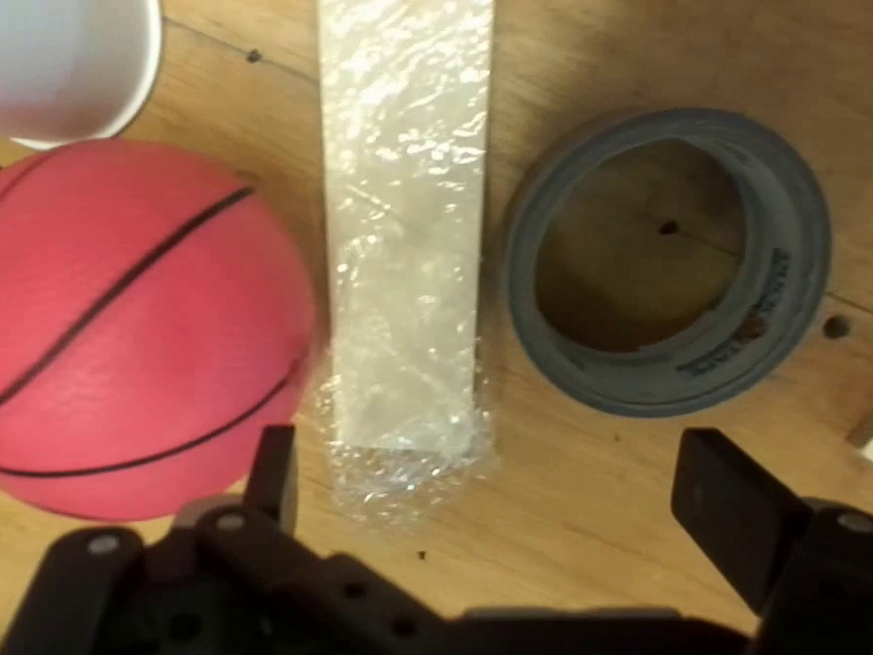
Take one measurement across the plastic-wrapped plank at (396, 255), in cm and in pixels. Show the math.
True size ≈ 5.5 cm
Edges: (327, 255), (479, 255)
Apparent size = 479 − 327 = 152 px
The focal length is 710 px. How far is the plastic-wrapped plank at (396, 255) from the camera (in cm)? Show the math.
Depth = focal length × true size / apparent size = 710 × 5.5 / 152 = 25.7 cm
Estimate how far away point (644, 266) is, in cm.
25.3
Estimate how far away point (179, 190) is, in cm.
18.9
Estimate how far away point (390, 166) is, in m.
0.241
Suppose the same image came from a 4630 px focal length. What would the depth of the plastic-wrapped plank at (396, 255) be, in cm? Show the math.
Depth = focal length × true size / apparent size = 4630 × 5.5 / 152 = 167.5 cm
